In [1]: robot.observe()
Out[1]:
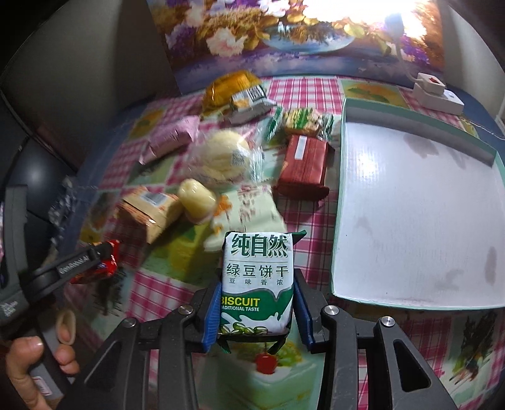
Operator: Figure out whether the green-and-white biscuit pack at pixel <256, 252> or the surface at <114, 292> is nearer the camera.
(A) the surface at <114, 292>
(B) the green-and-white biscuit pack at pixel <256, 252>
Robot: (B)
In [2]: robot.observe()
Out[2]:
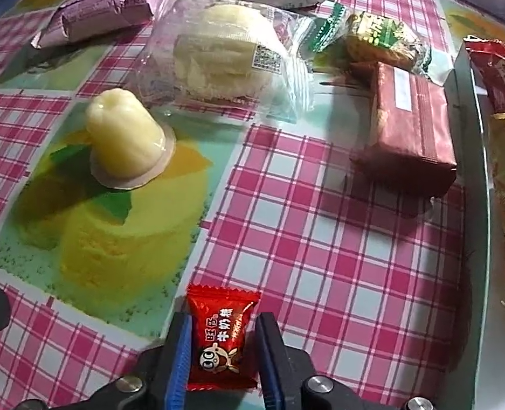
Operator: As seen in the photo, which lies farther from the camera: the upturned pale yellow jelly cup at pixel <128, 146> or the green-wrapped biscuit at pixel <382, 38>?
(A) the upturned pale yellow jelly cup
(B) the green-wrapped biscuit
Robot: (B)
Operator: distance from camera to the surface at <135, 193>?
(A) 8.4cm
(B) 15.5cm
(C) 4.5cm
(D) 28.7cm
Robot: (B)
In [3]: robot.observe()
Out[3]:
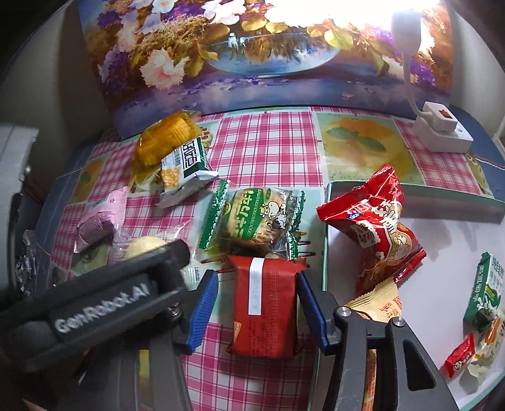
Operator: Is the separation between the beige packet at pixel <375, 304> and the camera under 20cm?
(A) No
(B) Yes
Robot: (B)
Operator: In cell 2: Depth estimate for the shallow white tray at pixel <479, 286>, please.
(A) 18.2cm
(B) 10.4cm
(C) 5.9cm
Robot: (B)
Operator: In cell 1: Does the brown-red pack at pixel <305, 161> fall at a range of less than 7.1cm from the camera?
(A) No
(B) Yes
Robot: (A)
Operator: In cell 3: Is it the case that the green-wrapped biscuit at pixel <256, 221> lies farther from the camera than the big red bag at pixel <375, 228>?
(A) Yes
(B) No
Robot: (A)
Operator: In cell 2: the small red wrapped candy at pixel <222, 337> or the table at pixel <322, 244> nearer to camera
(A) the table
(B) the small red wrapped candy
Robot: (B)
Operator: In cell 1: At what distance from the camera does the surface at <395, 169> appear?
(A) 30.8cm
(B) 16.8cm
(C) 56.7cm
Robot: (B)
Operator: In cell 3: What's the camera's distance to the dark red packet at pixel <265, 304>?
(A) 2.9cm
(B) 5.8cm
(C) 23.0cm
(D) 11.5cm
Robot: (D)
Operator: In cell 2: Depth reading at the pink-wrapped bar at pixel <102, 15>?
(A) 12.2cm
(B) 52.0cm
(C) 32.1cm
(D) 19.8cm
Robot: (D)
